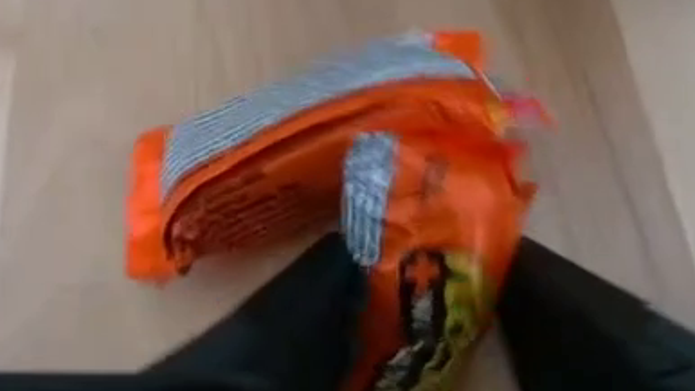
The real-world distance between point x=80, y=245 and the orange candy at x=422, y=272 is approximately 0.069 m.
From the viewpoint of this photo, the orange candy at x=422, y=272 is 0.080 m away.
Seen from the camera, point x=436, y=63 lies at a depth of 0.085 m.
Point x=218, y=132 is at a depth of 0.093 m.
